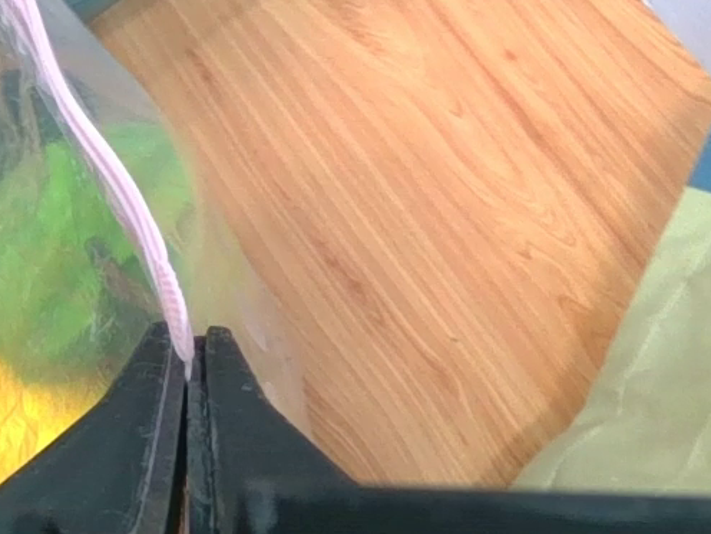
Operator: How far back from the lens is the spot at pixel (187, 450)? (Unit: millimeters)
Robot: Close to 99mm.
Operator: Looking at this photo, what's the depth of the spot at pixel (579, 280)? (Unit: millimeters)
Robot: About 524mm.
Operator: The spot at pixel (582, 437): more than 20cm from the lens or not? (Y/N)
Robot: Y
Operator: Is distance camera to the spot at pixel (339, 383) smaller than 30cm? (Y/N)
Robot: N
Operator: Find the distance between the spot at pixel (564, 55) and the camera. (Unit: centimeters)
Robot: Approximately 57.3cm.
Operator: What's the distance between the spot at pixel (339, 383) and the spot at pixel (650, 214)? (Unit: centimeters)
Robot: It comes to 20.4cm.
